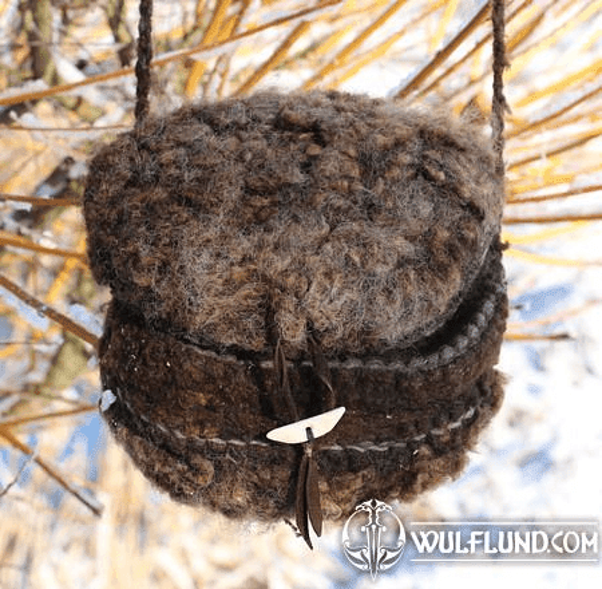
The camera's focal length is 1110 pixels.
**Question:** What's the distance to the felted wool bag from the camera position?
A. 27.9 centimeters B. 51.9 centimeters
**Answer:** B

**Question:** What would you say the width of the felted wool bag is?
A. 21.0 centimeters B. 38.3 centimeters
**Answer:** A

